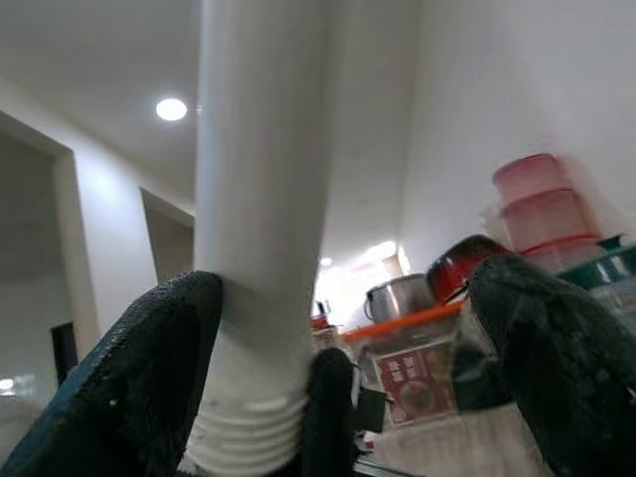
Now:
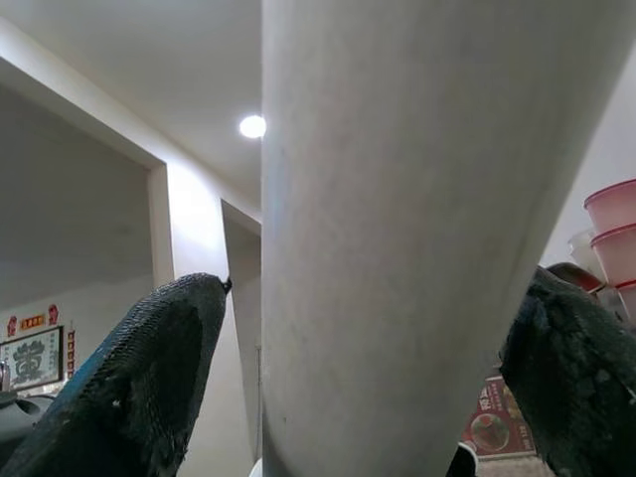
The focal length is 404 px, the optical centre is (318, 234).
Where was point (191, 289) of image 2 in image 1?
on the gripper
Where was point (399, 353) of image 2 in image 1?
moved
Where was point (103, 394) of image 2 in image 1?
on the gripper
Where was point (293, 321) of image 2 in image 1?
moved
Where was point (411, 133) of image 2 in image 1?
moved
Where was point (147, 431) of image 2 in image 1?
on the gripper
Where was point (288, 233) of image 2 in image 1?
moved
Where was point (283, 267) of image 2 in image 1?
moved
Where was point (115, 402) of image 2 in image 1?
on the gripper
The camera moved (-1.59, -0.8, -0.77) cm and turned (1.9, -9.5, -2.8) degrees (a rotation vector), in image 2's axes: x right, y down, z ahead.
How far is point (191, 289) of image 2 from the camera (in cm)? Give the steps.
In image 1: it moves with the camera, so can't triangulate
Estimated depth ~ 7.9 cm
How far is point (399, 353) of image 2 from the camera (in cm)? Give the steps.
In image 1: it moved, so can't triangulate
Estimated depth ~ 6.1 cm
